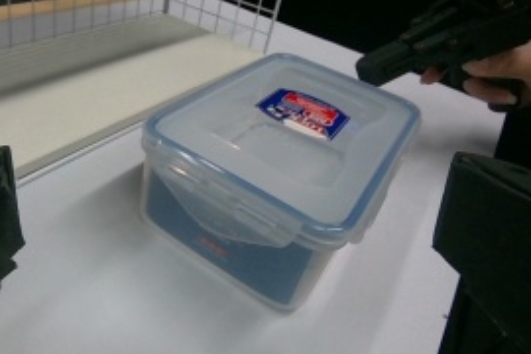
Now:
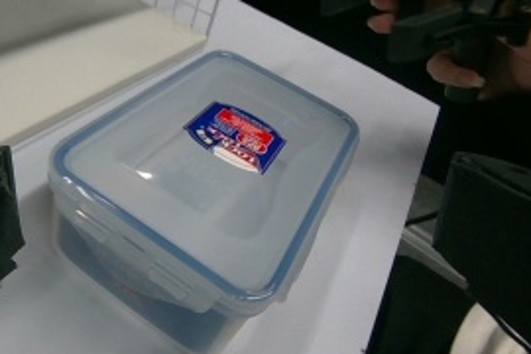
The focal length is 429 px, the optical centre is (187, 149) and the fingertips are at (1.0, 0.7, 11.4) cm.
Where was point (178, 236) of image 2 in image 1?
[260, 182]
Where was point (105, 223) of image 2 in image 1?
[193, 172]
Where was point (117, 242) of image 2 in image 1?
[205, 189]
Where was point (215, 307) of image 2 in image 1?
[297, 240]
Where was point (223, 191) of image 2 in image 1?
[296, 152]
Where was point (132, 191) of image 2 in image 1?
[216, 149]
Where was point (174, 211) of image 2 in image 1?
[254, 164]
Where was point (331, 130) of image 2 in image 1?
[393, 112]
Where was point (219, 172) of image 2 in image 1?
[291, 137]
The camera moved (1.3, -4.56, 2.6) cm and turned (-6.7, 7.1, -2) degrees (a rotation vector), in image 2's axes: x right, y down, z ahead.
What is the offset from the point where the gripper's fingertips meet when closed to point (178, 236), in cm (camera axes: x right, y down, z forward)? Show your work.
Same point in image 1: (260, 182)
Lens distortion: small
With the camera's turn undone = (260, 182) rotated by (6.7, -7.1, 2) degrees = (206, 133)
Parallax in y = 133 − 236 = -103 px
Pixels from centre = 133 − 149 = -16 px
Depth = (focal length × move down − pixels from centre × move ahead) ÷ parallax = (429 × (-4.56) − (-16) × 2.6) ÷ (-103) = (-1956.24 − (-41.6)) ÷ (-103) = -1914.64 ÷ (-103) = 18.6 cm
Right of the camera = (x − centre x) × depth ÷ focal length = (178 − 187) × 18.6 ÷ 429 = -0.4 cm
Down from the camera = (y − centre y) × depth ÷ focal length = (236 − 149) × 18.6 ÷ 429 = 3.8 cm
From the fingertips = (right, down, depth) − fingertips = (-0.4, 3.8, 18.6) − (1.0, 0.7, 11.4) = (-1.4, 3.1, 7.2) cm
Is that point where the fingertips would close? no
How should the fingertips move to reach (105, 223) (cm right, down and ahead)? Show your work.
Same point in image 1: (193, 172)
Lens distortion: small
With the camera's turn undone = (193, 172) rotated by (6.7, -7.1, 2) degrees = (140, 121)
Parallax in y = 121 − 223 = -102 px
Pixels from centre = 121 − 149 = -28 px
Depth = (focal length × move down − pixels from centre × move ahead) ÷ parallax = (429 × (-4.56) − (-28) × 2.6) ÷ (-102) = (-1956.24 − (-72.8)) ÷ (-102) = -1883.44 ÷ (-102) = 18.5 cm
Right of the camera = (x − centre x) × depth ÷ focal length = (105 − 187) × 18.5 ÷ 429 = -3.5 cm
Down from the camera = (y − centre y) × depth ÷ focal length = (223 − 149) × 18.5 ÷ 429 = 3.2 cm
From the fingertips = (right, down, depth) − fingertips = (-3.5, 3.2, 18.5) − (1.0, 0.7, 11.4) = (-4.5, 2.5, 7.1) cm
Is that point where the fingertips would close? no
